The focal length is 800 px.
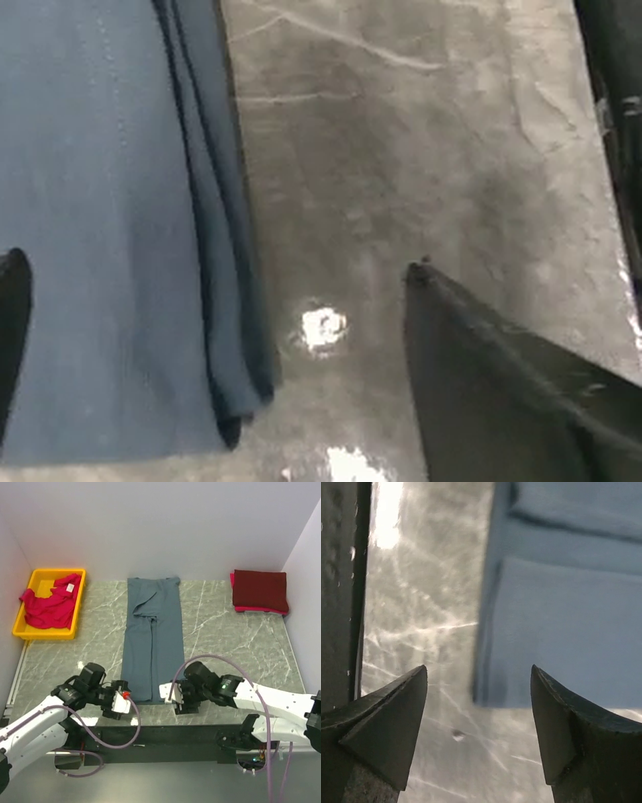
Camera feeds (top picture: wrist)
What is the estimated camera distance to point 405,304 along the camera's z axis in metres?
0.175

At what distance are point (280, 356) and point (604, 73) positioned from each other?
0.093 meters

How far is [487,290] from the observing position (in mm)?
177

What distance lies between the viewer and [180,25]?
0.184m

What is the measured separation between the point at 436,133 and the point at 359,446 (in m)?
0.072

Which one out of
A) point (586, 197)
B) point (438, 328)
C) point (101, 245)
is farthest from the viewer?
point (101, 245)

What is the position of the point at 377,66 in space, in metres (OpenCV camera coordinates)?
(0.012, -0.039, 0.178)

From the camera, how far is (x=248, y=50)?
184 millimetres

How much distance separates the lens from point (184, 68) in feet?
0.600

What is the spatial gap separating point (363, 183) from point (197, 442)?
2.87 inches

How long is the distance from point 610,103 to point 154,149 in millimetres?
101

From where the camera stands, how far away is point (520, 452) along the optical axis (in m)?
0.091

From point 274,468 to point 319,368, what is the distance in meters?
0.026

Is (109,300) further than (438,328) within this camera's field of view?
Yes

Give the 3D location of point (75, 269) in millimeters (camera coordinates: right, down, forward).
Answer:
(-61, 7, 196)

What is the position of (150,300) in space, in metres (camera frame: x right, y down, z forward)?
(-0.041, 0.014, 0.192)

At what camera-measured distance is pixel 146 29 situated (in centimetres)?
18.6

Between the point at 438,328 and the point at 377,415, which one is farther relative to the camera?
the point at 377,415

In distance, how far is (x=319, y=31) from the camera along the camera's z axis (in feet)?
0.591

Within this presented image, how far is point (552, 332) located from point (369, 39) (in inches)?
2.93

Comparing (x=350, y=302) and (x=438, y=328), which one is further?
(x=350, y=302)

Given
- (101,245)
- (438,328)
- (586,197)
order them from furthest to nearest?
1. (101,245)
2. (586,197)
3. (438,328)

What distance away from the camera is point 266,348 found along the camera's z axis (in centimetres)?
18.7
